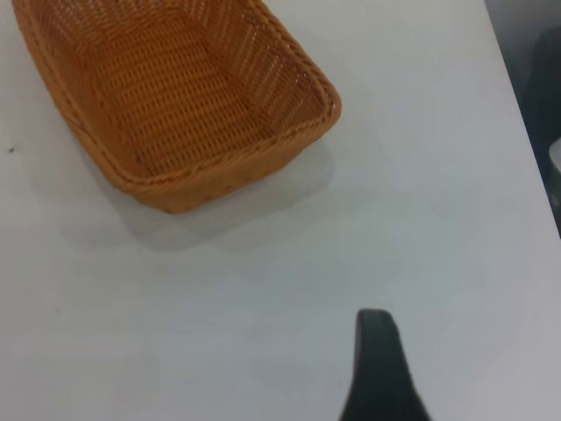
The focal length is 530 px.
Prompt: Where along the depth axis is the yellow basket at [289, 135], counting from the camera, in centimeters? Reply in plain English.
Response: From the viewpoint of this photo, the yellow basket at [289, 135] is 41.5 cm away.

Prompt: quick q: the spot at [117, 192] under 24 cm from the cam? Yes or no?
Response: no

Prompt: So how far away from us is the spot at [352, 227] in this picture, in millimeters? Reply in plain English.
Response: Looking through the camera, the spot at [352, 227] is about 482 mm away.

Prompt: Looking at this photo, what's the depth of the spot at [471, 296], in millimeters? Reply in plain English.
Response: From the viewpoint of this photo, the spot at [471, 296] is 457 mm away.

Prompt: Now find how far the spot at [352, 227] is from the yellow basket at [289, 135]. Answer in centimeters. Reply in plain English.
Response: The distance from the yellow basket at [289, 135] to the spot at [352, 227] is 11.5 cm.

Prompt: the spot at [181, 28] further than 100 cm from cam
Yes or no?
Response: no

